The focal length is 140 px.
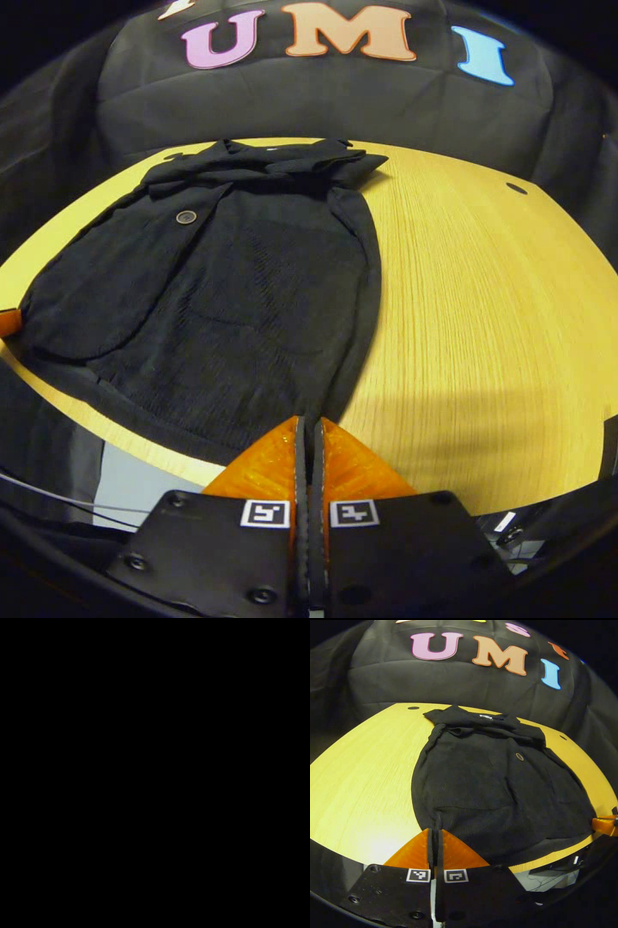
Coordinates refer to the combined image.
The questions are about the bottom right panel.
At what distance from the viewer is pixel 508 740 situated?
31.8 centimetres

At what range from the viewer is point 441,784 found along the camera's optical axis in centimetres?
18.8

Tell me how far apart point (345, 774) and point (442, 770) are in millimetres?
166

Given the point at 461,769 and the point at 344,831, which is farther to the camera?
the point at 461,769

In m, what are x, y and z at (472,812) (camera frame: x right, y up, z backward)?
(0.012, -0.053, -0.159)

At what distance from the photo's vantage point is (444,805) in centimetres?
16.0

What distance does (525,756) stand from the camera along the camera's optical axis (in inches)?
11.13

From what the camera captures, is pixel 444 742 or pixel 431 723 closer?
pixel 444 742

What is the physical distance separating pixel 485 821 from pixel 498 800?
4.4 centimetres

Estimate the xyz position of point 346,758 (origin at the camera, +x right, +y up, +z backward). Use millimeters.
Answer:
(-224, 36, -189)

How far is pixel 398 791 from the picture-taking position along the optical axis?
166 millimetres

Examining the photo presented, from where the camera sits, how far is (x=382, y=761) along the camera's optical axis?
205mm

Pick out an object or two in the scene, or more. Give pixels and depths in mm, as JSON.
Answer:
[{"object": "button", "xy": [519, 756], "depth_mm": 272}, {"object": "yellow wooden table", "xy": [356, 782], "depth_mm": 157}, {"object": "black garment", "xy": [493, 782], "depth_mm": 207}]

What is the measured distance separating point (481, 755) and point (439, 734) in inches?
4.50

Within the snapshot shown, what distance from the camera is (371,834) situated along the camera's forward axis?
0.111 metres

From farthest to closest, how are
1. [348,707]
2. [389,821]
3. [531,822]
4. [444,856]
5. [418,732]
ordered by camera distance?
[348,707]
[418,732]
[531,822]
[389,821]
[444,856]

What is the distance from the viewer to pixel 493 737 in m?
0.333

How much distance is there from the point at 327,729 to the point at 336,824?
0.691 metres
